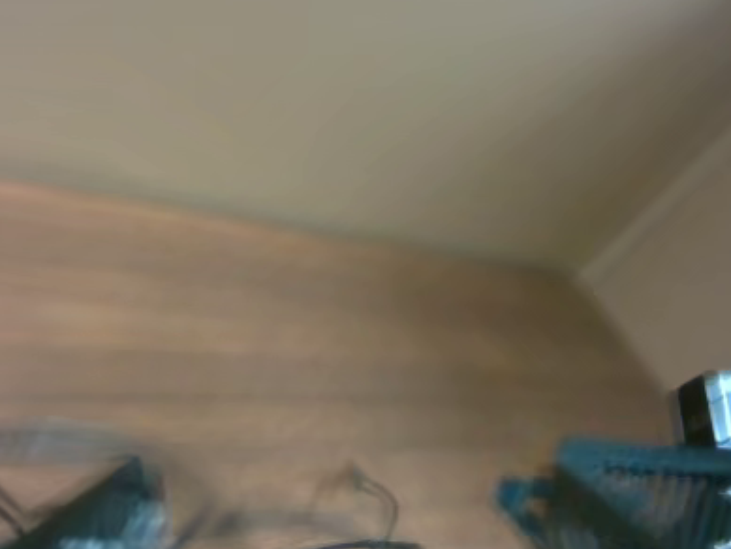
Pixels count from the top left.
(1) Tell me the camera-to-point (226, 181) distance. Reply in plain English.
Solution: Point (226, 181) has a depth from the camera of 25.0 in.
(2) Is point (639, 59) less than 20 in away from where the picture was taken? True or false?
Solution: False
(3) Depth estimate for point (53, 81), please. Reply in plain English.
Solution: Relative to the camera, point (53, 81) sits at a depth of 19.3 in.
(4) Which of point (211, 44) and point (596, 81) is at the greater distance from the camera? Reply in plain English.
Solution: When point (211, 44) and point (596, 81) are compared by camera distance, the farther is point (596, 81).
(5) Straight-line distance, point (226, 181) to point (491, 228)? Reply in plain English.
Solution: The vector from point (226, 181) to point (491, 228) has a length of 15.8 in.
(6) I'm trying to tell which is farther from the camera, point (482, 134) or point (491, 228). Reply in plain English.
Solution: Of point (482, 134) and point (491, 228), the one sitting further away is point (491, 228).
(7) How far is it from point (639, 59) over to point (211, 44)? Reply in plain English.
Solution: The vector from point (639, 59) to point (211, 44) has a length of 20.2 in.
